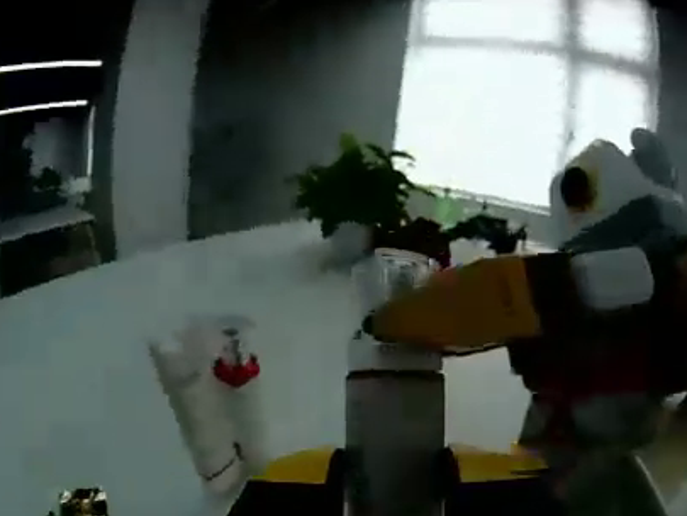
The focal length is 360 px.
Let me know the depth of the frosted bottle at (394, 421). [cm] Answer in JSON.
Answer: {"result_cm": 10}
Let me know the depth of the small red-capped bottle at (236, 370). [cm] Answer in JSON.
Answer: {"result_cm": 30}
Let me know the depth of the white tube at (204, 404). [cm] Answer in JSON.
Answer: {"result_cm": 27}
Let me know the depth of the spot at pixel (353, 496). [cm] Answer in JSON.
Answer: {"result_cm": 10}
Let me know the depth of the spot at pixel (226, 189). [cm] Answer in JSON.
Answer: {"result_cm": 322}
